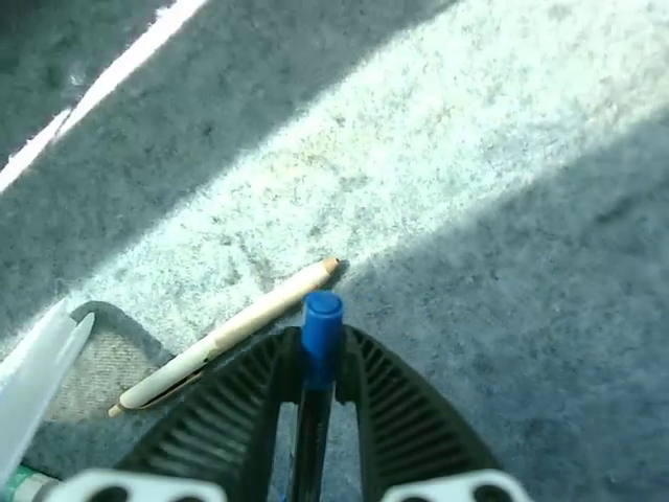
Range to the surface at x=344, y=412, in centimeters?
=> 20.7 centimeters
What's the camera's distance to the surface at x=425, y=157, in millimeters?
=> 187 millimeters
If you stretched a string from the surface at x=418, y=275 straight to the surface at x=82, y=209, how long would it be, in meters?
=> 0.174 meters
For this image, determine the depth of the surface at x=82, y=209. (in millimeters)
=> 241 millimeters
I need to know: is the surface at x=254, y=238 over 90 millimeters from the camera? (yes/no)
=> yes
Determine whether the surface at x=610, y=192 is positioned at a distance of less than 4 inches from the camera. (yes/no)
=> no
